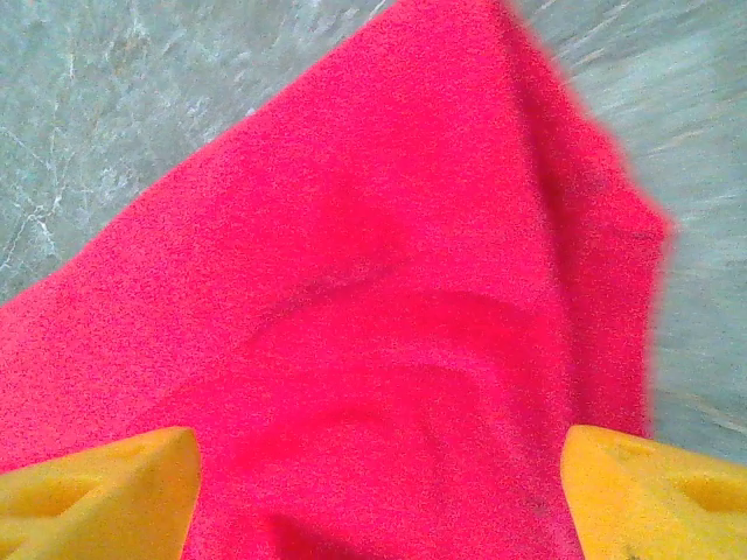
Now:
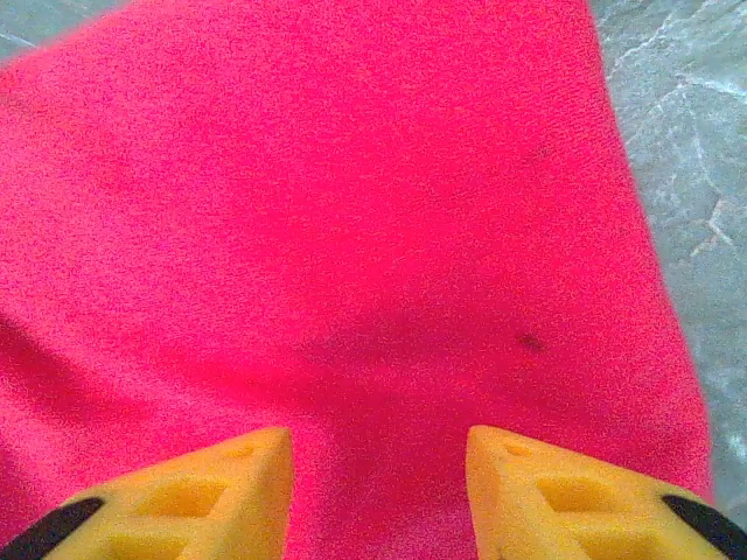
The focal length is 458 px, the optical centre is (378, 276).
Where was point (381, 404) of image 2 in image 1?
out of view
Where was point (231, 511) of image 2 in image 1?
on the gripper
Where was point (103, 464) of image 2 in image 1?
out of view
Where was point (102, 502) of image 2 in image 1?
on the gripper
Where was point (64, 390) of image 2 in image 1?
out of view
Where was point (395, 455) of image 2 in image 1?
out of view
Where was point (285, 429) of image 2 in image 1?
on the gripper
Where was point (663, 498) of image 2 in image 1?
on the gripper
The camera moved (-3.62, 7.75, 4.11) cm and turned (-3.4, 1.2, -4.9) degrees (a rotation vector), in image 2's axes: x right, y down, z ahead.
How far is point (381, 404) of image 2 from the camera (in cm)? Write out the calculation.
Same point in image 1: out of view, so can't triangulate
Estimated depth ≈ 12.0 cm
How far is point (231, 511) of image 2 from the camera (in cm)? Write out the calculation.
Same point in image 1: it moves with the camera, so can't triangulate
Estimated depth ≈ 6.1 cm
